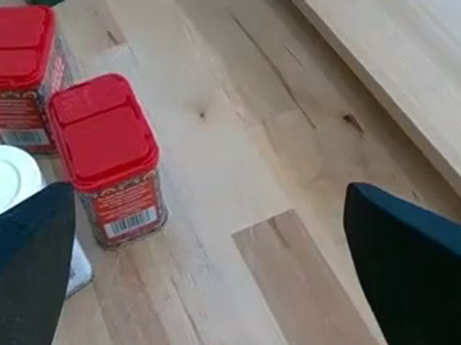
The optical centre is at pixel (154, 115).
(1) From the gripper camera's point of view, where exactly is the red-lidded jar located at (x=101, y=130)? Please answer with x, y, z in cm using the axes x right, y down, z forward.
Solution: -3.2, 0.7, 26.5
